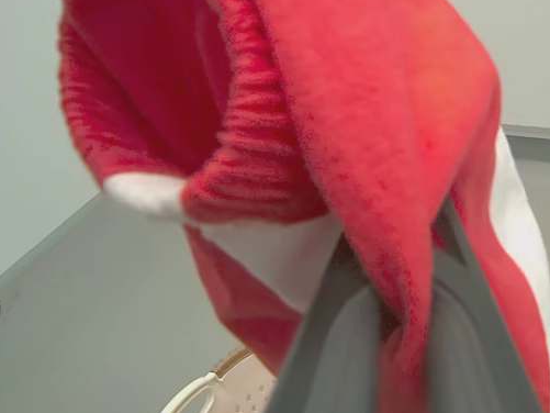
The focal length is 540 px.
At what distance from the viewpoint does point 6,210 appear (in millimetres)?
787

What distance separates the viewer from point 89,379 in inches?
29.68

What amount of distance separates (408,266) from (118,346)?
0.760 m

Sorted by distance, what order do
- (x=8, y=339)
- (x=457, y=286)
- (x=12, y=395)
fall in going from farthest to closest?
1. (x=8, y=339)
2. (x=12, y=395)
3. (x=457, y=286)

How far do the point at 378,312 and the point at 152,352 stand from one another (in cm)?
72.2

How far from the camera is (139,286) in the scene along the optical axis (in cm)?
86.0

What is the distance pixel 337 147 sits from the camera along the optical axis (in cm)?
7.4

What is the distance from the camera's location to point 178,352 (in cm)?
74.5

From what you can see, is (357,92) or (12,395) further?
(12,395)

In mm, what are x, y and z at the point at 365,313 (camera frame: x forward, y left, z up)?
(74, -12, -15)

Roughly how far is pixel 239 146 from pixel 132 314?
2.547ft

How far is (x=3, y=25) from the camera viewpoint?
728 millimetres

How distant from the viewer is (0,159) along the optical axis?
767mm

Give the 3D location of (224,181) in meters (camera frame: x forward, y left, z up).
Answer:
(0.085, 0.007, 0.004)

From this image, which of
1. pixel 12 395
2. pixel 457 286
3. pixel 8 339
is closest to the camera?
pixel 457 286

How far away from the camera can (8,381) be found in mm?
790

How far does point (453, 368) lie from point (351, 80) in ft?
0.132

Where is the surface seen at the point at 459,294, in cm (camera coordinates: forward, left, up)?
(7.3, -2.5, -1.2)

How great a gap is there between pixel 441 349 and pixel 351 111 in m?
0.034

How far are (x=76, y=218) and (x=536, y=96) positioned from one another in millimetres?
712

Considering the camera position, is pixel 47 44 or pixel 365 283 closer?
pixel 365 283

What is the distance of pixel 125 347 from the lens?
0.774 m
